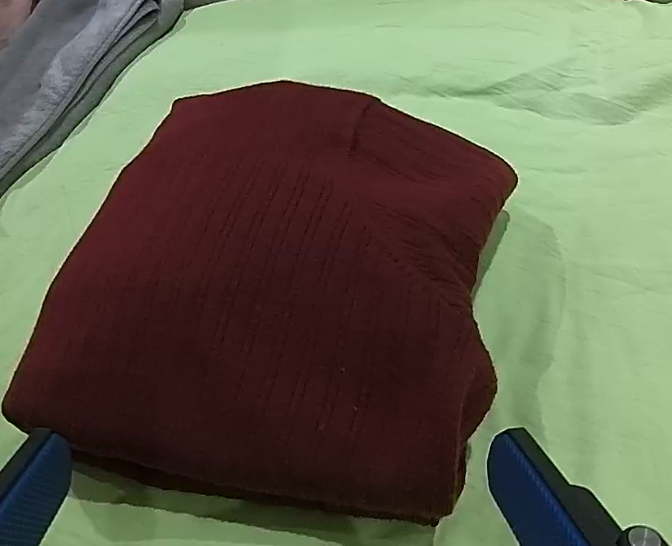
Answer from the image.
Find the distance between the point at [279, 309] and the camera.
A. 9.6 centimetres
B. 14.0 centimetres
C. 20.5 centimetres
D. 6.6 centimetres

C.

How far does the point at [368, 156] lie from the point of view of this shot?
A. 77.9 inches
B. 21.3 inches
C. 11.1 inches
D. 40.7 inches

C.

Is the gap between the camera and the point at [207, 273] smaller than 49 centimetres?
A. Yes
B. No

A.

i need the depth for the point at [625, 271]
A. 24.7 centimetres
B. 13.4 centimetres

A.

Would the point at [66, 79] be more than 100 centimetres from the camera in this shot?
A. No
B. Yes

A.

